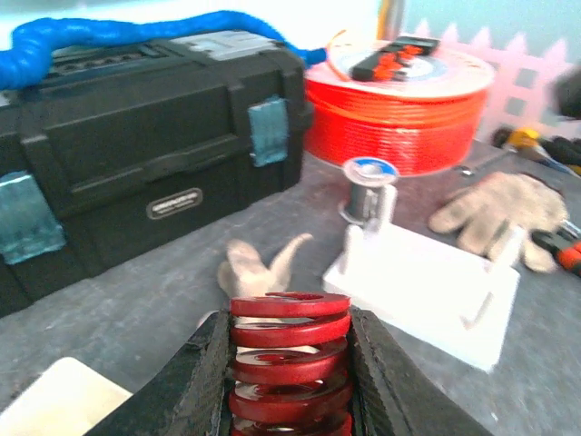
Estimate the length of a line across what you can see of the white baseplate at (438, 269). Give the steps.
True span ≈ 17.2 cm
Edge pixels: (351, 224), (512, 307)
Span in pixels = √((512 − 351)² + (307 − 224)²) = 181 px
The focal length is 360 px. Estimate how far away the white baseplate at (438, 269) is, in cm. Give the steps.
Distance from the camera = focal length × true span / span in pixels = 360 × 17.2 / 181 = 34.2 cm
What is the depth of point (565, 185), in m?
0.517
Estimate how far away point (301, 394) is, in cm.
8.0
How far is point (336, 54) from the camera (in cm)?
60.2
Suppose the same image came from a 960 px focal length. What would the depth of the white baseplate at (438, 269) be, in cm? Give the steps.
Distance from the camera = focal length × true span / span in pixels = 960 × 17.2 / 181 = 91.2 cm
